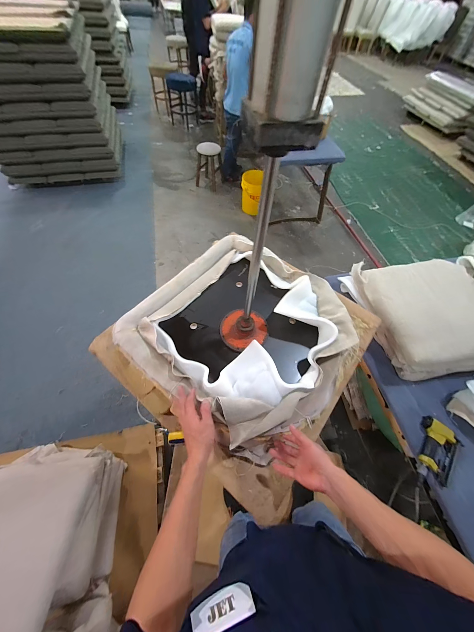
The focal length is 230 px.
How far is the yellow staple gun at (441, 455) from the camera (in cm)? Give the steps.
Endpoints: (439, 421), (440, 485)
Actual size ≈ 23.3 cm
Size in the image = sqrt((440 - 439)^2 + (485 - 421)^2) = 64 px
Distance from the camera = focal length * actual size / size in the image = 230 * 23.3 / 64 = 83.7 cm
